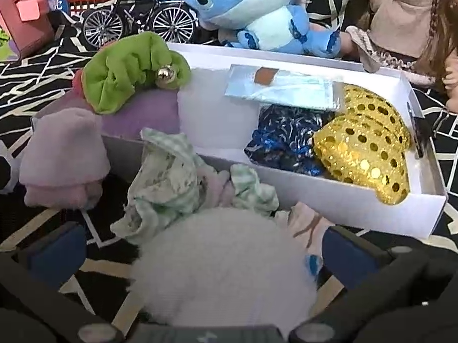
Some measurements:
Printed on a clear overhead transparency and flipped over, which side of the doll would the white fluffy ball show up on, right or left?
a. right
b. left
a
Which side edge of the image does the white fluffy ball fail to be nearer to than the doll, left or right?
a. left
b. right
b
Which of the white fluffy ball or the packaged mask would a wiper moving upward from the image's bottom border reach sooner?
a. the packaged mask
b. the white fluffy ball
b
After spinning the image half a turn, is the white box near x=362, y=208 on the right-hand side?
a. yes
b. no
b
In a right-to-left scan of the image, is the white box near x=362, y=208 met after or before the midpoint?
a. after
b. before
b
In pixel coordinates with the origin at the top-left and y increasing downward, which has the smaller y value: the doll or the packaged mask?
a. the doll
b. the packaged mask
a
